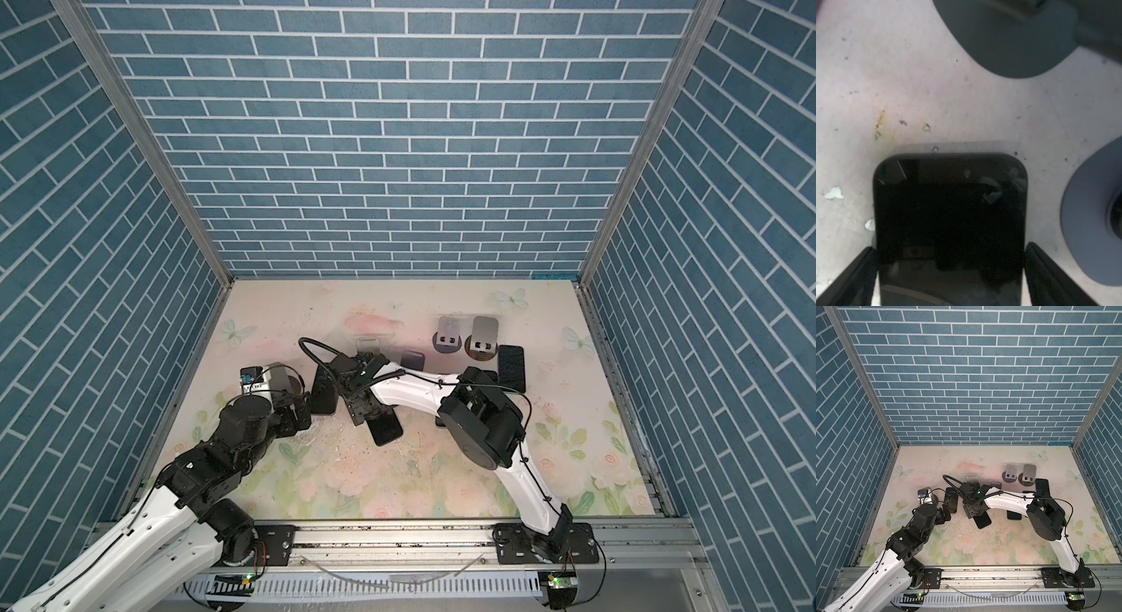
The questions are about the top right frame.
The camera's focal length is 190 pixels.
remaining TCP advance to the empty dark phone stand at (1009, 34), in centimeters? 3.9 centimeters more.
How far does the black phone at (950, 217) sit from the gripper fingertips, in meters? The gap is 0.019 meters.
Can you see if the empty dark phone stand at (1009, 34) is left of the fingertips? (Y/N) N.
